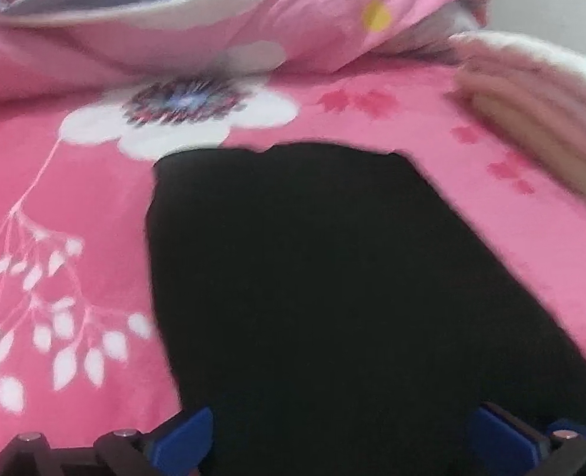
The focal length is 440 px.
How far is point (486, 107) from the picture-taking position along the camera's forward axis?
57.3 centimetres

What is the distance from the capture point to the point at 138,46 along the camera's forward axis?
41.9 centimetres

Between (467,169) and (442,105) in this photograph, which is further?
(442,105)

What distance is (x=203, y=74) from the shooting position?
0.486m

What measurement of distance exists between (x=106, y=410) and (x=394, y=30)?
0.623 meters

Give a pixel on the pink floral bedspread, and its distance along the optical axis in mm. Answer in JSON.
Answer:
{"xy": [16, 257], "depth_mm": 239}

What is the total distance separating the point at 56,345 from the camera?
193 mm

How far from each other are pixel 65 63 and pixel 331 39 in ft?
1.037

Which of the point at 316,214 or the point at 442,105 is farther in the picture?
the point at 442,105

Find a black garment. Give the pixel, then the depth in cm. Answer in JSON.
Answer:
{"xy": [328, 286], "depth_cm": 22.5}

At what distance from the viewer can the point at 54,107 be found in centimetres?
41.9

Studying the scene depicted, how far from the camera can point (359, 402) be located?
17.5 centimetres

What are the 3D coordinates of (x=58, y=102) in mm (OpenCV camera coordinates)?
(-265, -161, 429)

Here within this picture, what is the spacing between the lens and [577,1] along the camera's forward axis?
4.071ft

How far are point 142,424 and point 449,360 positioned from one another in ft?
0.481

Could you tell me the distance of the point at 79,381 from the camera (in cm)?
17.9

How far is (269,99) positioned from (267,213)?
262 millimetres

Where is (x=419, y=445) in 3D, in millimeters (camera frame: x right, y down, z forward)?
(52, 86, 162)
